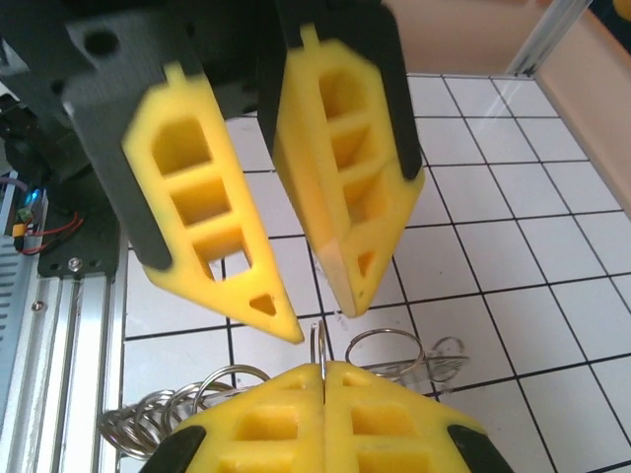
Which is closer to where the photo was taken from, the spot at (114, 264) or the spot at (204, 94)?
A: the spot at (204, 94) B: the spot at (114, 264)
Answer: A: the spot at (204, 94)
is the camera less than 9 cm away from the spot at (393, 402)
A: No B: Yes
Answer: B: Yes
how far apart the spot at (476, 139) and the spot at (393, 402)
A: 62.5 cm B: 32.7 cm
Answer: A: 62.5 cm
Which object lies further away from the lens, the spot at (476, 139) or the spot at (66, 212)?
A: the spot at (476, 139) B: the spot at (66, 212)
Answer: A: the spot at (476, 139)
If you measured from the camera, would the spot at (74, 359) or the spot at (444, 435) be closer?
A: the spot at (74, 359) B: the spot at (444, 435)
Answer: B: the spot at (444, 435)
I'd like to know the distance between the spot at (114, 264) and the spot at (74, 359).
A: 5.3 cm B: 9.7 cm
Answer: B: 9.7 cm
